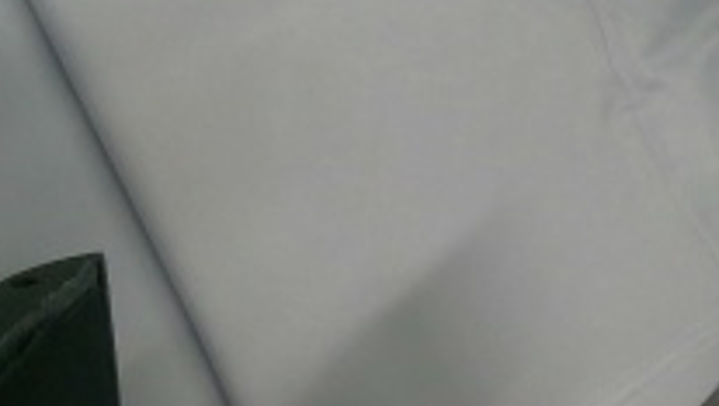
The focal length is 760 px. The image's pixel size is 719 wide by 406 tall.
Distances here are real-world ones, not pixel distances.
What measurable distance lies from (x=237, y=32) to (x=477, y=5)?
6.4 centimetres

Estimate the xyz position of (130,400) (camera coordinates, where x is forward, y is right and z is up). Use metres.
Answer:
(0.114, -0.035, -0.030)

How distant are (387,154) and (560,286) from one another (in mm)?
47

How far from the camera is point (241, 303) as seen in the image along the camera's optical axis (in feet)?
0.418

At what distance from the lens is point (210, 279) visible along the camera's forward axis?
12.7 cm

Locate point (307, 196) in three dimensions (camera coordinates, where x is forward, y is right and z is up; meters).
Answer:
(0.142, -0.010, 0.001)

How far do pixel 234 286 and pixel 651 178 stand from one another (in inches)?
4.43

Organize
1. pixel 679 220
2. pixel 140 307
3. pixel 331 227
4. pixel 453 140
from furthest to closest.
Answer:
pixel 679 220
pixel 453 140
pixel 331 227
pixel 140 307

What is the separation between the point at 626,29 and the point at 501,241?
0.086 m

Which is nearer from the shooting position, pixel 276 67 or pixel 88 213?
pixel 88 213

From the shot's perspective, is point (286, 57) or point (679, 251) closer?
point (286, 57)

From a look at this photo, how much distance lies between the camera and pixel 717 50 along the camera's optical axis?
21.6 cm

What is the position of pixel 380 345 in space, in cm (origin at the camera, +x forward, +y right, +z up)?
(13.6, 0.4, -2.6)

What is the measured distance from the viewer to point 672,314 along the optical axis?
17.2cm

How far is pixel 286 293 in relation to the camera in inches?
5.19

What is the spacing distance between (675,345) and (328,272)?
86 millimetres

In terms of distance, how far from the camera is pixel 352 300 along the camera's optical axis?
137 millimetres

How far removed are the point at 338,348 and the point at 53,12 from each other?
7.7 cm

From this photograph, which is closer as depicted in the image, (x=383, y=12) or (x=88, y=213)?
(x=88, y=213)

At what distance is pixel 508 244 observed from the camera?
15.8 centimetres

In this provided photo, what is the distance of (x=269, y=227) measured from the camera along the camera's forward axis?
0.445 feet

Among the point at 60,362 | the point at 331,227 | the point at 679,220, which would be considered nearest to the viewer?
the point at 60,362

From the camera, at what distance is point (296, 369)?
12.7 cm
